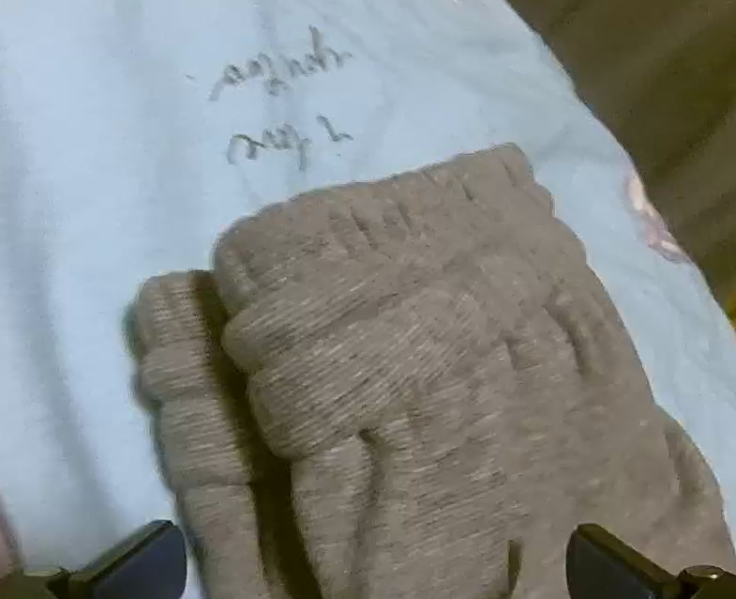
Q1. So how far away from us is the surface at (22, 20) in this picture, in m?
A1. 0.185 meters from the camera.

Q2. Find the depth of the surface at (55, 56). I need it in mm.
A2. That's 187 millimeters.

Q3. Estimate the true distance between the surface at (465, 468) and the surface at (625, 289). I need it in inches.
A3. Roughly 10.9 inches in a straight line.

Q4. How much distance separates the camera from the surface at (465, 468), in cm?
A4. The surface at (465, 468) sits about 14.5 centimeters away.

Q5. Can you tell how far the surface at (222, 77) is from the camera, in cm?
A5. Its depth is about 23.2 centimeters.

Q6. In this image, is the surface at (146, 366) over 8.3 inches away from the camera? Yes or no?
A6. No.

